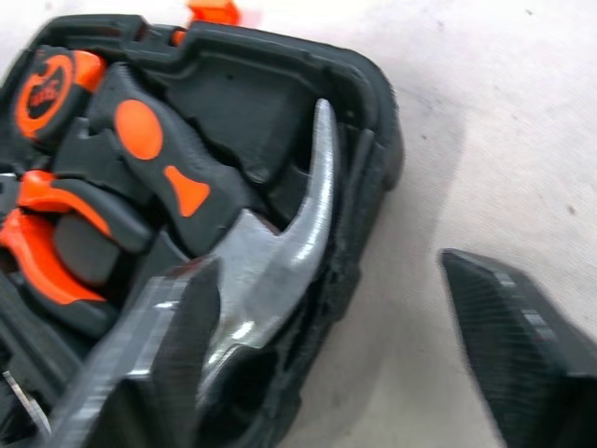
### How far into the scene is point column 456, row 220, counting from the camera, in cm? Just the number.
10.3

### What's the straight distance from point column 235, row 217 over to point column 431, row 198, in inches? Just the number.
2.3

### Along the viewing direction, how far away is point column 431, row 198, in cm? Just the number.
10.7

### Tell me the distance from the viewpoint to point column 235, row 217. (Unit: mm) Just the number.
116

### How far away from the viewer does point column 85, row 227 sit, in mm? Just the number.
156

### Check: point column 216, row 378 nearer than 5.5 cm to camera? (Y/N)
N.

